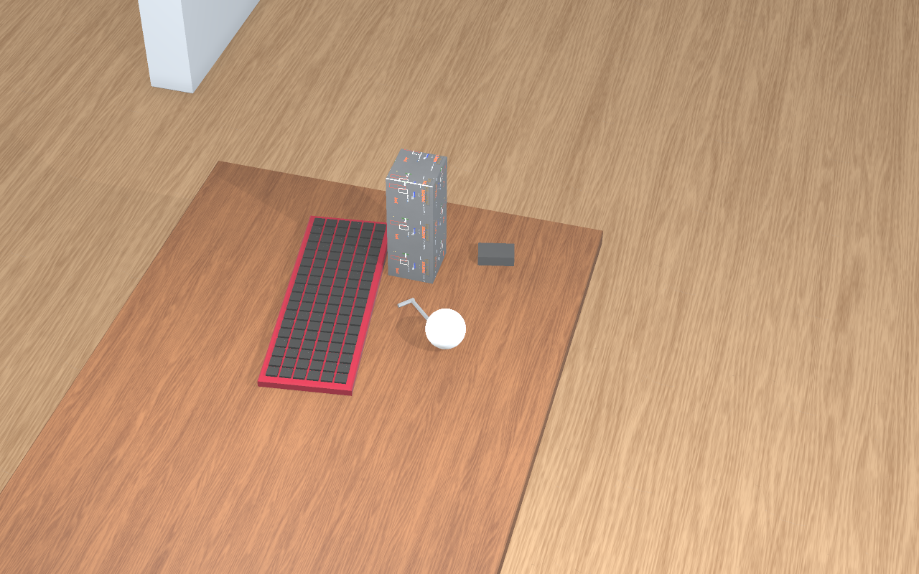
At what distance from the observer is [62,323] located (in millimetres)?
2954

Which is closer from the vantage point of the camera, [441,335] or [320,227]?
[441,335]

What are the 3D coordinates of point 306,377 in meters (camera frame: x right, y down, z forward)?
(-0.207, 0.123, 1.970)

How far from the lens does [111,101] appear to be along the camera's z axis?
3.535 meters

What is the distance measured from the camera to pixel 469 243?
7.248 ft

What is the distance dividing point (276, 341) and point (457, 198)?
51.48 inches

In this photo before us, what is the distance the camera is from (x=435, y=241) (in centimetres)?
210.1

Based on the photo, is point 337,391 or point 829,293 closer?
point 337,391

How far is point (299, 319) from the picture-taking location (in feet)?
6.747

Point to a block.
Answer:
(496,254)

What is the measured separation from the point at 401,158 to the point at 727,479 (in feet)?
3.265

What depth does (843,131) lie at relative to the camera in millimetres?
3484

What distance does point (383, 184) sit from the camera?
3307mm

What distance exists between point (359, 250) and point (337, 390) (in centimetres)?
28.2

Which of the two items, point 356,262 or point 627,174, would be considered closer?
point 356,262

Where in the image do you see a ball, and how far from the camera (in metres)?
(445, 328), 2.000 metres

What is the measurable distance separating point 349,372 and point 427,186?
0.280m

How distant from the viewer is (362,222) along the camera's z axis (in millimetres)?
2220

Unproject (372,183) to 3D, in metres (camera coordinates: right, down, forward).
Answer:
(-0.197, -0.237, 3.310)
